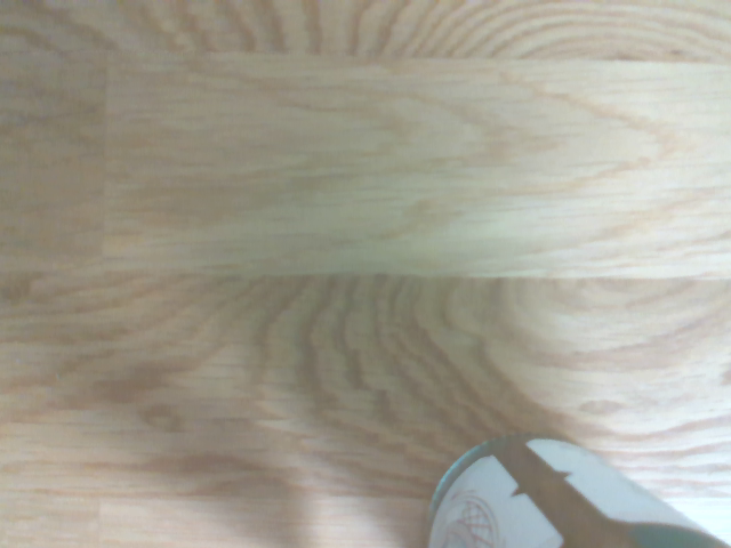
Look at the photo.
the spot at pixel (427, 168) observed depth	15.8 cm
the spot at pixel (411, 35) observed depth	15.8 cm
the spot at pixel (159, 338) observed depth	15.5 cm
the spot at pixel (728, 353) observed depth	16.0 cm
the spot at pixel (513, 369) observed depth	15.8 cm
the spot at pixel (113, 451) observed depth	15.5 cm
